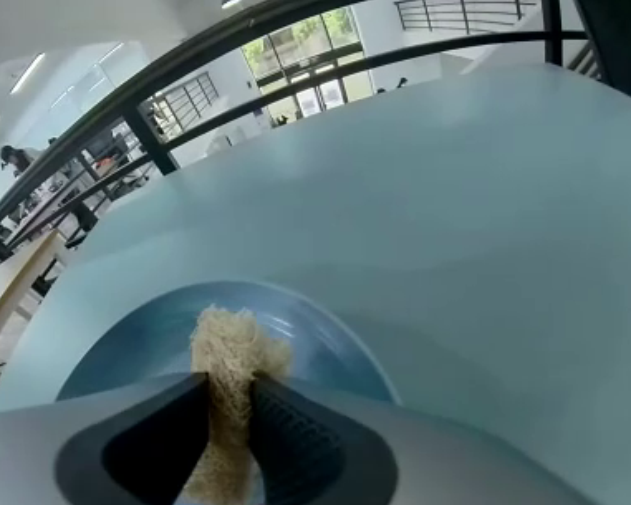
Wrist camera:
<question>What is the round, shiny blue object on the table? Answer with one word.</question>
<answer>Plate</answer>
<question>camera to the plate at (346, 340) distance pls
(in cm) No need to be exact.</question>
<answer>13 cm</answer>
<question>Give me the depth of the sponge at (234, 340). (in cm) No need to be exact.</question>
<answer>10 cm</answer>
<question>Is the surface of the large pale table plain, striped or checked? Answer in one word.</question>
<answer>Plain</answer>
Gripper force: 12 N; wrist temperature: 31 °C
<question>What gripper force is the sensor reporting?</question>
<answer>12 N</answer>
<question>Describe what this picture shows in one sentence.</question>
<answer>A gripper holds a tan, fibrous, sponge-like object over a blue plate on a pale table, with black railings and a bright indoor space beyond.</answer>
